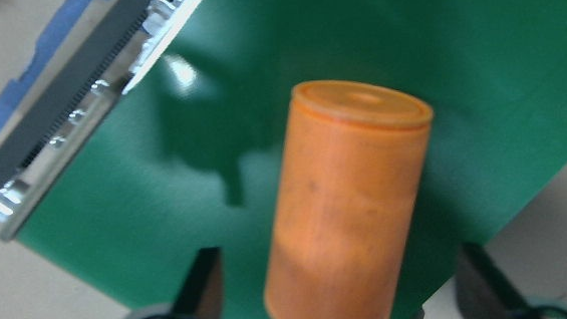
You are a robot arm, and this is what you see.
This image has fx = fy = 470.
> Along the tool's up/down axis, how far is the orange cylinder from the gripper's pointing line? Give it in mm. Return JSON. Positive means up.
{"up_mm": 25}
